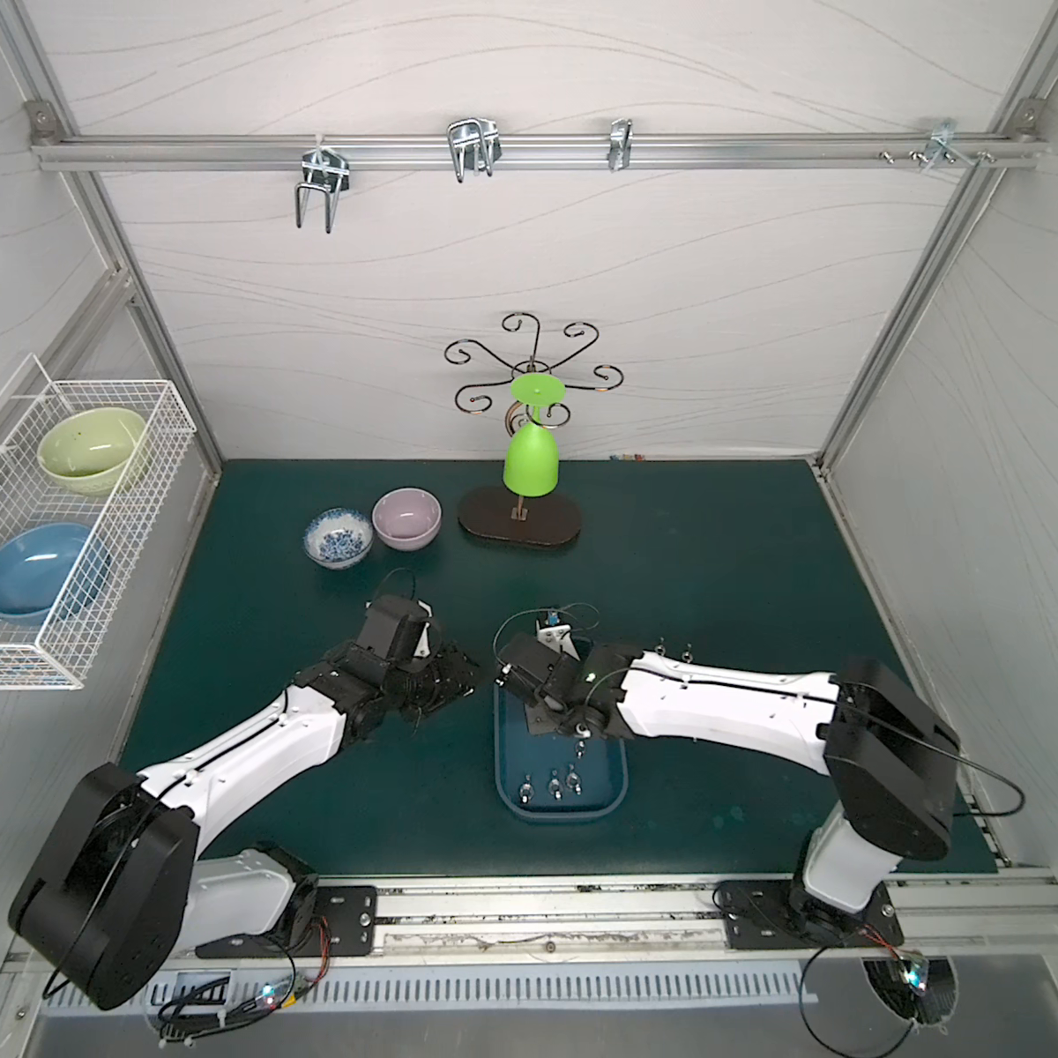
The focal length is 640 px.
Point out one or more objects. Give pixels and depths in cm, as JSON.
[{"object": "green plastic goblet", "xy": [532, 450], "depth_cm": 92.7}, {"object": "black metal cup stand", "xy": [529, 509], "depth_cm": 113.7}, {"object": "blue patterned small bowl", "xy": [335, 540], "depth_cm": 110.3}, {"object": "aluminium front base rail", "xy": [685, 914], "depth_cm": 77.2}, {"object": "pink bowl", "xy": [408, 519], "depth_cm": 110.3}]
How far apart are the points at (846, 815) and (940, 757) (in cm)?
8.2
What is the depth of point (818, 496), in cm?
119.8
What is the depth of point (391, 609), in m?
0.697
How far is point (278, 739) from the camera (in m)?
0.539
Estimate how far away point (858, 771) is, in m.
0.437
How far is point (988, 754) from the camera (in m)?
0.887
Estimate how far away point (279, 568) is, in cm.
106.9
